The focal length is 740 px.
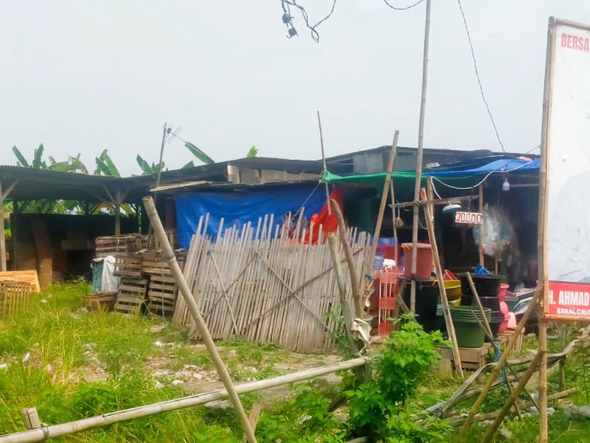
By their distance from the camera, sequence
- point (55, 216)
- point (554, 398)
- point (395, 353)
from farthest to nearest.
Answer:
1. point (55, 216)
2. point (554, 398)
3. point (395, 353)

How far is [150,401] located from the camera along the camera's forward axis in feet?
18.5

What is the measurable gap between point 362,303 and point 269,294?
5.48m

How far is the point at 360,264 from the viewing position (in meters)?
9.25

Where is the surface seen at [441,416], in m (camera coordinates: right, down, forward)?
(1.07, 1.42, 5.33)

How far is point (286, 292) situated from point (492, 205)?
183 inches

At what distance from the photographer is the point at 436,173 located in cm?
1204

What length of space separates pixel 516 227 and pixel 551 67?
9144mm

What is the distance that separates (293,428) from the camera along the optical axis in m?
4.40

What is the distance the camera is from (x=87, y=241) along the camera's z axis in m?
19.5

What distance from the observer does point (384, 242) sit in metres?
11.9

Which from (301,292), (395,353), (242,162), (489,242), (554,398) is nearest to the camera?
(395,353)

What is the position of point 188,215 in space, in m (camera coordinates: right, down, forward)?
(-2.17, -0.13, 15.28)

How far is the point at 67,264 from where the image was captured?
19.4 meters

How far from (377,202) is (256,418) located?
32.0 ft

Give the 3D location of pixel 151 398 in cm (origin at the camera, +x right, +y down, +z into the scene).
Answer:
(-110, 136, 570)

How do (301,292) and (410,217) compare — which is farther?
(410,217)

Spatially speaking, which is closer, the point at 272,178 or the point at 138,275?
the point at 138,275

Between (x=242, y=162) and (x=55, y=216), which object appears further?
(x=55, y=216)

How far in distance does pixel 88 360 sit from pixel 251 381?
498 centimetres

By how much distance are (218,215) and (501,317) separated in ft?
24.3

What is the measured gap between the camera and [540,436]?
461cm

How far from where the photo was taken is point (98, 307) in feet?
42.3
